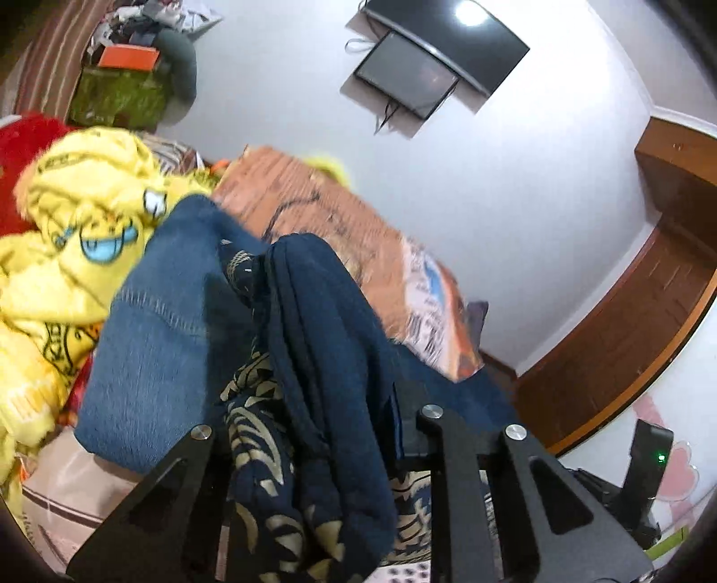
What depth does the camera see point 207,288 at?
Along the camera's viewing axis, point 207,288 is 22.0 centimeters out.

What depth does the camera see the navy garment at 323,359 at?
Along the camera's viewing axis, the navy garment at 323,359 is 8.5 centimeters out.

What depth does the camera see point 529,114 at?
Along the camera's viewing axis, point 529,114 is 101.0 centimeters out.

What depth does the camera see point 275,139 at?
Along the camera's viewing axis, point 275,139 is 114.8 centimeters out.

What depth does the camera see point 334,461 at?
Along the camera's viewing axis, point 334,461 is 6.5 centimeters out.

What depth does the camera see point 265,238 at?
Along the camera's viewing axis, point 265,238 is 41.5 centimeters out.

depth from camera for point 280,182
Measured from the camera, point 280,182 is 44.5 centimeters away.

